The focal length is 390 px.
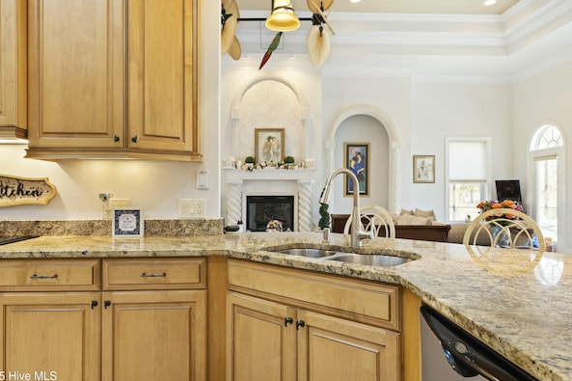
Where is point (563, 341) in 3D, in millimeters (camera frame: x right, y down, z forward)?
(513, 280, 730)

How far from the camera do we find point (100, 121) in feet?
7.05

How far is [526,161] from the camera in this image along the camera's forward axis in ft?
24.2

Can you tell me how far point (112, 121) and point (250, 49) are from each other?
16.0 ft

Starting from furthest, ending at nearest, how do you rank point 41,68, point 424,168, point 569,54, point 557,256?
point 424,168
point 569,54
point 41,68
point 557,256

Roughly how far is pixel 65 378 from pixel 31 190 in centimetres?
119

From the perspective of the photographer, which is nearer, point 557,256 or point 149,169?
point 557,256

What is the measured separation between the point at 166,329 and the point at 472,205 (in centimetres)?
723

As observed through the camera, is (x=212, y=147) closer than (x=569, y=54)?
Yes

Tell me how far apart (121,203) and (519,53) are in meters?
6.60

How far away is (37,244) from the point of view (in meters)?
2.03

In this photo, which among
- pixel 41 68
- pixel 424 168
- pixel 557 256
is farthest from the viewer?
pixel 424 168

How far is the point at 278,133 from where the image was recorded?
679 centimetres

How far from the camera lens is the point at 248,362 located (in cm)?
181

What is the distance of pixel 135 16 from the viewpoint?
7.14 feet

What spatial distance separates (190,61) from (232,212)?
4.36m

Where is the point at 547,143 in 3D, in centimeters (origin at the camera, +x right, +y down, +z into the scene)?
(458, -83, 690)

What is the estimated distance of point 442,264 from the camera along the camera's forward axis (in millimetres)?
1497

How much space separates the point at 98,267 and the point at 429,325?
153cm

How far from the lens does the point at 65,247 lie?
194cm

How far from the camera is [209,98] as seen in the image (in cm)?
249

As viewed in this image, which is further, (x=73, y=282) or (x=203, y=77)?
(x=203, y=77)

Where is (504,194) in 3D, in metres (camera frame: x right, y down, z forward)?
(4.11, 0.07, 7.38)
